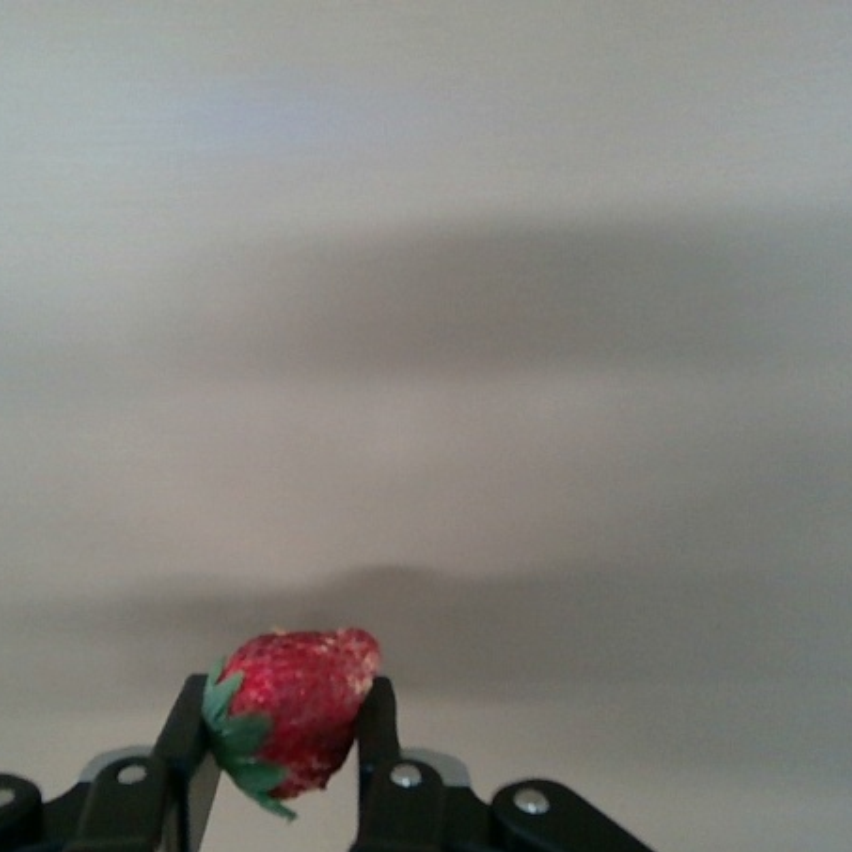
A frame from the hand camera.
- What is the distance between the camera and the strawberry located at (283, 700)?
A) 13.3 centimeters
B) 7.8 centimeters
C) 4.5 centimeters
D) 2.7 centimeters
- A
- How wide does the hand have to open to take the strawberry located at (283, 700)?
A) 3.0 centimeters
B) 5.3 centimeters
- A
